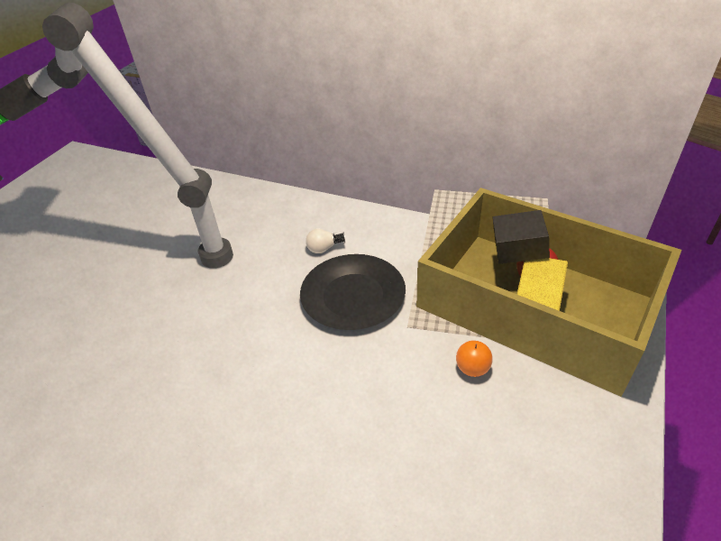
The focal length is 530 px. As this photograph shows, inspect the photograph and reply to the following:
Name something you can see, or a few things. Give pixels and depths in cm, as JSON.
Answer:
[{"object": "plate", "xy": [352, 291], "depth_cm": 106.4}, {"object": "sponge", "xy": [543, 281], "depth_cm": 94.7}, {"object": "box", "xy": [521, 237], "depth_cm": 95.0}, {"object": "bulb", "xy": [323, 240], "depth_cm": 112.4}]

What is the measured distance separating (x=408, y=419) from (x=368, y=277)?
0.332m

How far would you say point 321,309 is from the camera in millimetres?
1026

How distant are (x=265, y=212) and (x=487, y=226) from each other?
519 mm

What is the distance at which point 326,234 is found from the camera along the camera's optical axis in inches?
44.59

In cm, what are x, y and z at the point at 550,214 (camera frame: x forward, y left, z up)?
(102.5, -36.5, 10.8)

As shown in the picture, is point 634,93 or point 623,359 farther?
point 634,93

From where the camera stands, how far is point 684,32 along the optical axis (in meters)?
1.104

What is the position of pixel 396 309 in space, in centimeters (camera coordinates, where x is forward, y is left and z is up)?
(100.2, -6.7, -7.4)

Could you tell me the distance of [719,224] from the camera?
2.312m

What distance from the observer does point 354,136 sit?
1600mm

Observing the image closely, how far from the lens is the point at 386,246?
45.81 inches

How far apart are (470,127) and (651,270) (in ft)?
2.104

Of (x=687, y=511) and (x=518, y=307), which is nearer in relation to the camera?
(x=518, y=307)

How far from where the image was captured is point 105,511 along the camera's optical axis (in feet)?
2.539

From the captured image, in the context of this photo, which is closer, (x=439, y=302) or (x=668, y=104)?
(x=439, y=302)

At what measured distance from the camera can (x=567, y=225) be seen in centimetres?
101.9

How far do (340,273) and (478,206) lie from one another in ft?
1.027
